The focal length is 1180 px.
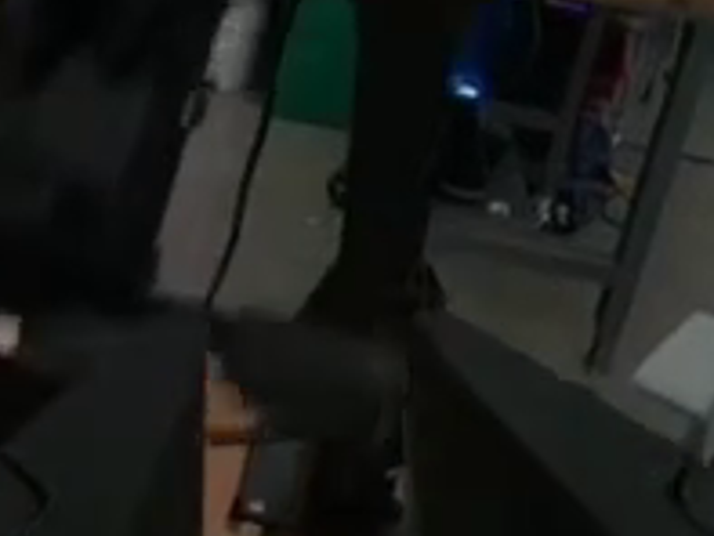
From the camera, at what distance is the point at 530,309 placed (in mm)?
3180

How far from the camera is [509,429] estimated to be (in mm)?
82

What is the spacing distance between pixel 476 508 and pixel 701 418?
1413mm

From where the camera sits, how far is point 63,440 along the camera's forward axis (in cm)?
7.7

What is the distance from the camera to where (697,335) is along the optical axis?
1.55 meters

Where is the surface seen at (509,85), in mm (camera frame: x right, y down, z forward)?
(447, -552, 3565)

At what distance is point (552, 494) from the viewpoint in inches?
2.95

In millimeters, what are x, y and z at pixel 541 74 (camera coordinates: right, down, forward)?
(540, -580, 3545)

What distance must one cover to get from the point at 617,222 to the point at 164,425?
3.67 m

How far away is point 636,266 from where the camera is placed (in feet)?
8.63

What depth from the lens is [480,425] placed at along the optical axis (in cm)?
8.6

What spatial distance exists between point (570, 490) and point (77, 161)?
167 millimetres

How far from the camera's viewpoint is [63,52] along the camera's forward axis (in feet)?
0.82

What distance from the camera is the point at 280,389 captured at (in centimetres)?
24.4

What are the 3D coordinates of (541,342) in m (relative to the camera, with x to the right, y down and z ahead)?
(0.451, 0.180, 3.030)

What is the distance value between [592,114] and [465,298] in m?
0.79
